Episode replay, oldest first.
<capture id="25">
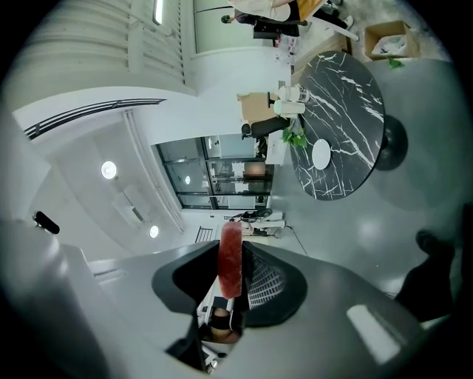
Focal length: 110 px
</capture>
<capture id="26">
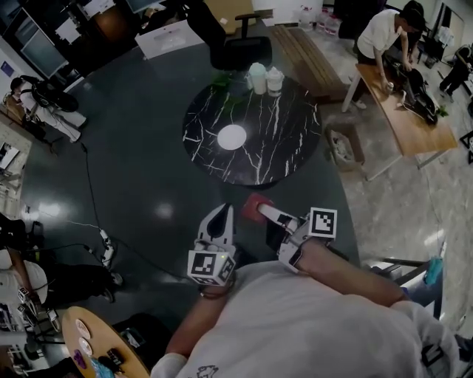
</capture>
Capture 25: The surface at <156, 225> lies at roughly 5.0 m from the camera.
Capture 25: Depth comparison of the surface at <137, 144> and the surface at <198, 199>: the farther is the surface at <198, 199>.
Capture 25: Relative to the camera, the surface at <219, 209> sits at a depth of 5.7 m.
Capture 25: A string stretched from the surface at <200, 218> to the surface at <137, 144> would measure 4.5 m.
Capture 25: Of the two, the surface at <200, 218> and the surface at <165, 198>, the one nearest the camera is the surface at <165, 198>.
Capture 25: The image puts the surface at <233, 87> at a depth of 2.4 m.
